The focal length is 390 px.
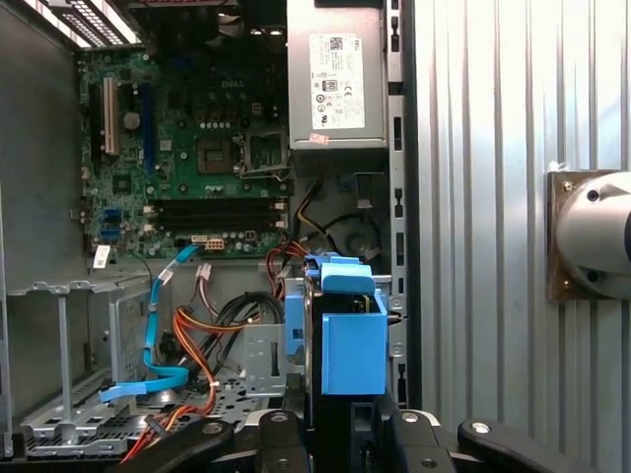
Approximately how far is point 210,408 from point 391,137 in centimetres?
30.3

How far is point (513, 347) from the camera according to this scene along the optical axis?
0.48 meters

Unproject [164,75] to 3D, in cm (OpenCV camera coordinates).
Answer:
(-17.7, -19.5, 45.3)

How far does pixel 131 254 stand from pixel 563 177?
0.53m

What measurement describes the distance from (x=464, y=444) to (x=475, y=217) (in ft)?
1.38

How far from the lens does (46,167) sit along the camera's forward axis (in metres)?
0.40

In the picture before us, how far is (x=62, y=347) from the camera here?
0.32 metres

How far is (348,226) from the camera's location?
0.47 m

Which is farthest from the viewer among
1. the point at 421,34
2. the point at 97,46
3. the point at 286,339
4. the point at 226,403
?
the point at 421,34

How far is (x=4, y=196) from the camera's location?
338 mm

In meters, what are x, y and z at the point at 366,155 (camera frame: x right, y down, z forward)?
(0.045, -0.077, 0.346)

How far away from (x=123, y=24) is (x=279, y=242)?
282 mm

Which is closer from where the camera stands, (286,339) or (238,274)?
(286,339)

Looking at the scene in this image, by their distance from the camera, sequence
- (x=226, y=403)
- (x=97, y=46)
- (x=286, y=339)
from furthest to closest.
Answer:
(x=97, y=46) → (x=226, y=403) → (x=286, y=339)

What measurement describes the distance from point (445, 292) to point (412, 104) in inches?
10.28

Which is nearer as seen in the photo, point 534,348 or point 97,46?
point 97,46

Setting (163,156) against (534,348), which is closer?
(163,156)

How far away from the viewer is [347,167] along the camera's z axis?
1.325 ft

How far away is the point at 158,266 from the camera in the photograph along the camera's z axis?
0.46 m

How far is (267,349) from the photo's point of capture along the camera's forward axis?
1.042ft

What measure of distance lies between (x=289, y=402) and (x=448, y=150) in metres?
0.42

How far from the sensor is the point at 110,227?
1.496 ft

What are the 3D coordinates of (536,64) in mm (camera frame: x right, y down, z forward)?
(273, -219, 476)
